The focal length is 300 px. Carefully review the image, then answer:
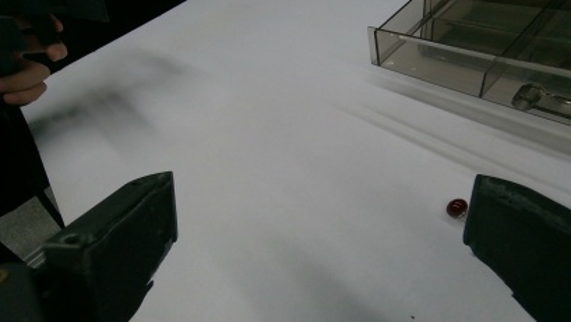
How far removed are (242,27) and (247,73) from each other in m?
0.123

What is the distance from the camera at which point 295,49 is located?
33.5 cm

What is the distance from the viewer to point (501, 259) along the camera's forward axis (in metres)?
0.074

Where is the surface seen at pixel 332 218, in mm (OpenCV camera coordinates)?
(30, 36, 189)

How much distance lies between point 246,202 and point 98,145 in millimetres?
205

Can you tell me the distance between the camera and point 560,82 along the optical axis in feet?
0.456

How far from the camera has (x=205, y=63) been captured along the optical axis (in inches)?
14.73

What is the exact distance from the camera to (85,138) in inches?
13.32

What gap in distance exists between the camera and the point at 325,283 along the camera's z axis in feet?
0.540

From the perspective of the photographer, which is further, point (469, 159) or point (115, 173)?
point (115, 173)

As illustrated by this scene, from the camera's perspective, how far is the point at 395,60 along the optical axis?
0.205 meters

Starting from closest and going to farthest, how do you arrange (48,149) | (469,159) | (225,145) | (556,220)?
(556,220), (469,159), (225,145), (48,149)

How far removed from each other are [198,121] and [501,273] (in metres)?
0.270

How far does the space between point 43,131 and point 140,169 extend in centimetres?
20.3

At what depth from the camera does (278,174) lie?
0.224 m

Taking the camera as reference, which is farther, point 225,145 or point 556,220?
point 225,145

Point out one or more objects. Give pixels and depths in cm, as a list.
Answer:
- open drawer [482, 57]: 15.9 cm

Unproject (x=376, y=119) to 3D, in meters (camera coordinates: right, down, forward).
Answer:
(0.070, -0.032, 0.233)
